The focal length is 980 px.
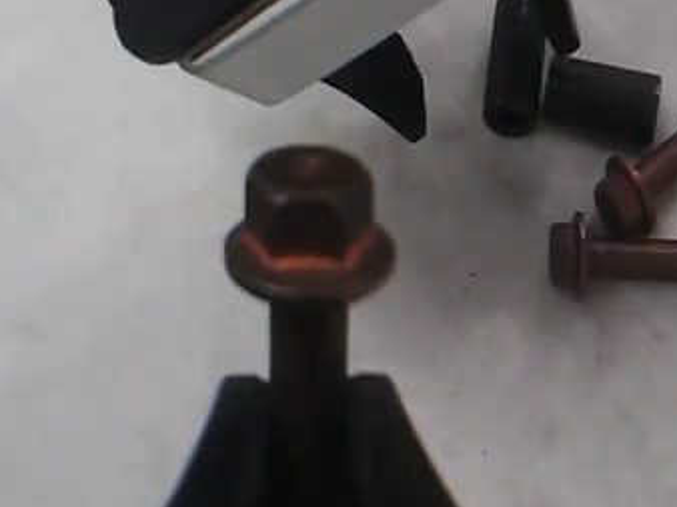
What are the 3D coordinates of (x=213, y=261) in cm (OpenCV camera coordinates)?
(-3.6, 0.2, 28.5)

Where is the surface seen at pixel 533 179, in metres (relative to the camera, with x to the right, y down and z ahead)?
(0.054, -0.021, 0.278)

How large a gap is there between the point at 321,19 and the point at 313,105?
0.516 ft

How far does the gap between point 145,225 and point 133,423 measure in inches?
2.22

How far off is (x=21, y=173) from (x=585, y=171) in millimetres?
168

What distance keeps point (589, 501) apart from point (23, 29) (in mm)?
221

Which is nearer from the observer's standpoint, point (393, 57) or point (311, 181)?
point (311, 181)

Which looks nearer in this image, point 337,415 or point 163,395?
point 337,415

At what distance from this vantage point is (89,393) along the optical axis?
0.279m

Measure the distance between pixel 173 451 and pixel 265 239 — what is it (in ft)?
0.584

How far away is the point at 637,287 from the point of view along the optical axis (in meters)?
0.269

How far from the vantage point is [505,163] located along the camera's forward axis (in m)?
0.281

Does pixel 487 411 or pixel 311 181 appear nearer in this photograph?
pixel 311 181

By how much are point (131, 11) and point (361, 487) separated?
0.079 metres

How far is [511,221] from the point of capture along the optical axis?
0.276m

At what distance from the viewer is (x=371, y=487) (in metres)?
0.098

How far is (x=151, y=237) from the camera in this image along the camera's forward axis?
0.289 m

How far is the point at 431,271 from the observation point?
275 millimetres

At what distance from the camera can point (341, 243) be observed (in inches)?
4.12

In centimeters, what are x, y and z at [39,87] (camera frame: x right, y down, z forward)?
(-9.5, -5.3, 31.0)

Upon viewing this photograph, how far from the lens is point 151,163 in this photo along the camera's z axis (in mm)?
296
